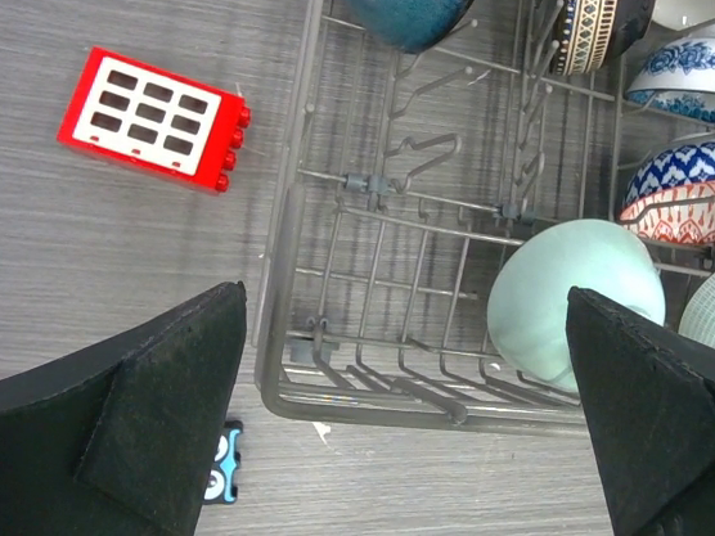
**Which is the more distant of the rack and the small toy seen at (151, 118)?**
the rack

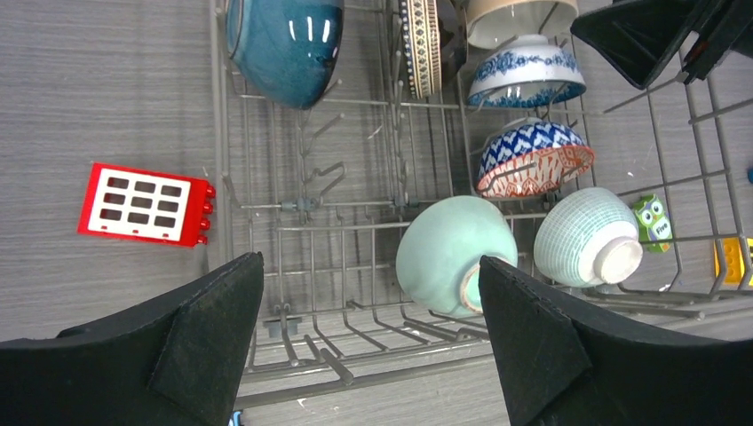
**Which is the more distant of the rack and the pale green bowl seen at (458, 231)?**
the rack

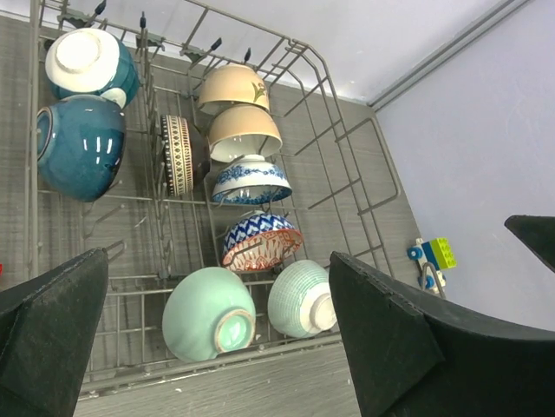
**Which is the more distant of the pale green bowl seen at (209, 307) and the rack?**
the rack

